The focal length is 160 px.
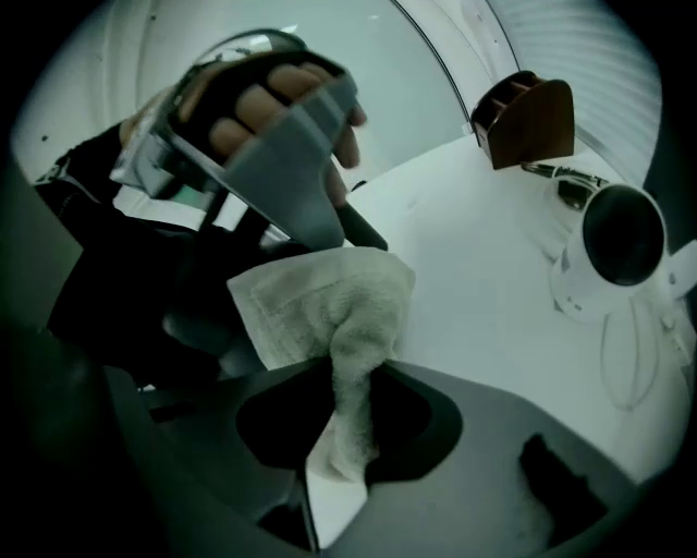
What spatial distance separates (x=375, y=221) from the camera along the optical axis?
1.102 feet

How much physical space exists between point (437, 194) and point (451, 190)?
1.02 inches

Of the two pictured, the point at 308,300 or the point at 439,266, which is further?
the point at 439,266

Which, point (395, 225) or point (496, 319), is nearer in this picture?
point (496, 319)

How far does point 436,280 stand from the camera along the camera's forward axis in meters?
0.193

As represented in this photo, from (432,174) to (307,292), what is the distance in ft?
1.140

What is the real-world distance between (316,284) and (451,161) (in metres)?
0.371

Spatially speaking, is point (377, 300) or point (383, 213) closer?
point (377, 300)

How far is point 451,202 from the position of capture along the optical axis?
226 mm

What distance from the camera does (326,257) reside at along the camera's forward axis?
98 millimetres

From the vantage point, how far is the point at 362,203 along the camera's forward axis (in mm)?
416

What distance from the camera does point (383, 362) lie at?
0.084 m

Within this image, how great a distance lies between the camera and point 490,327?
13.0cm

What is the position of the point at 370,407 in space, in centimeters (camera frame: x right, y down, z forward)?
(1.2, 7.7, 8.5)

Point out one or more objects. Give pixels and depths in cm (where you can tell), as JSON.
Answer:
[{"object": "white terry cloth", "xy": [327, 301], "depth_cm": 10.0}, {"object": "brown holder", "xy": [528, 113]}]

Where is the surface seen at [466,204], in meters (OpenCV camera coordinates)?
(0.174, -0.114, 0.205)

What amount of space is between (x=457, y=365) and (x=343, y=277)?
5.72 inches

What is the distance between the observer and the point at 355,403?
0.082 meters
